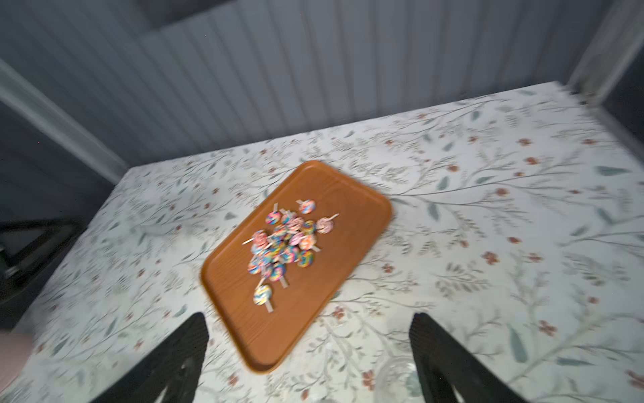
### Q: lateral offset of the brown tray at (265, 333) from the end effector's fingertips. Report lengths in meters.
Left: 0.068 m

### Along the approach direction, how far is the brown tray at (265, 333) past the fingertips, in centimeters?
14.3 cm

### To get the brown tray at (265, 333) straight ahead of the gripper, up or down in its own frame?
Down

